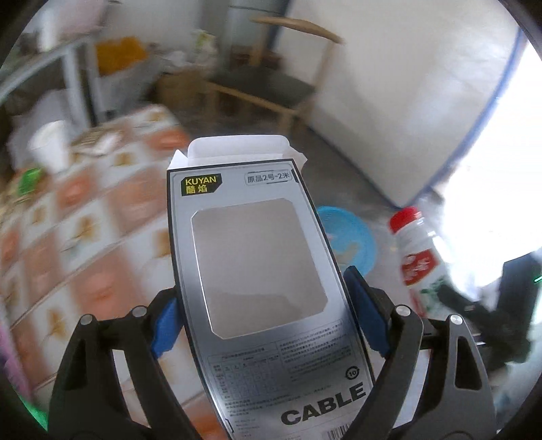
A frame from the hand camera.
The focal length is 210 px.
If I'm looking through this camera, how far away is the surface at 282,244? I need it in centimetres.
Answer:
About 10.2 cm.
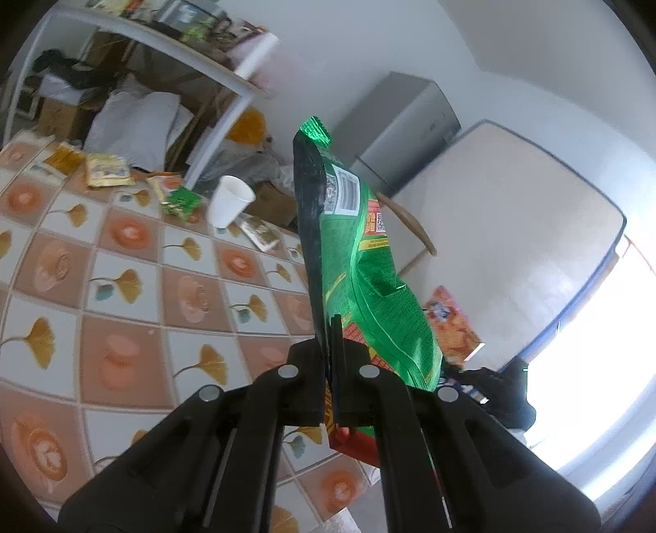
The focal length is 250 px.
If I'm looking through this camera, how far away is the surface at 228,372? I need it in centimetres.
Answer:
About 25.2 cm.
